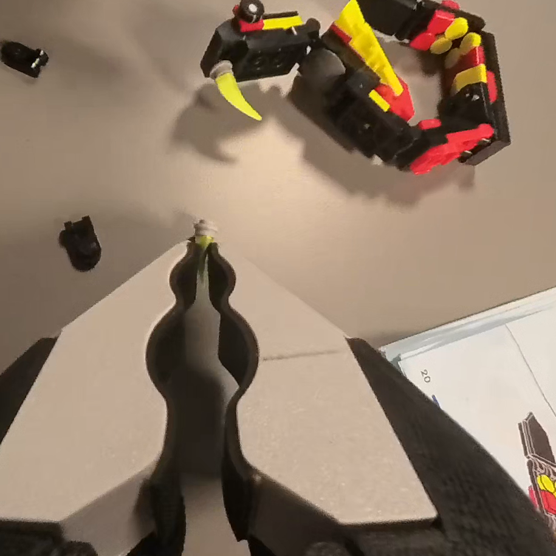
Which is the far one, the spot at pixel [175, 385] or the spot at pixel [68, 18]?
The spot at pixel [68, 18].

Give the depth of the spot at pixel [318, 288] relative to the camera. I need it in m.
Approximately 0.165 m.

How far from the camera would you say the spot at pixel [394, 242] is (m)?
Approximately 0.180 m.

